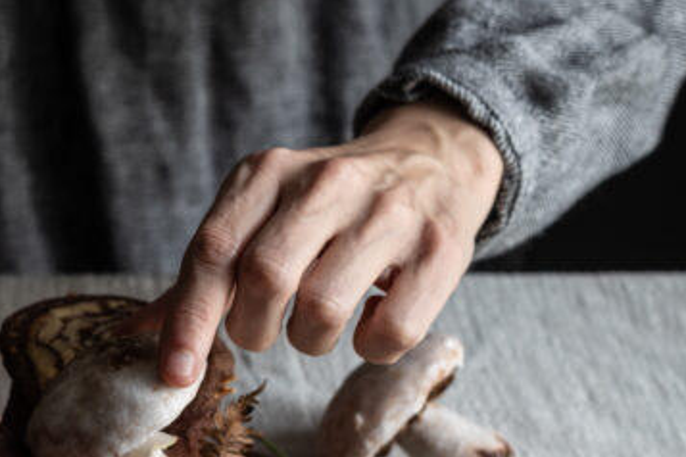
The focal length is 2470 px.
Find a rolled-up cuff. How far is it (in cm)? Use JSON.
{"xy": [479, 114], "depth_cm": 83.8}
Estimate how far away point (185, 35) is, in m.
1.063
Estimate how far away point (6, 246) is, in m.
1.114
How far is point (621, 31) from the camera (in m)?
0.891
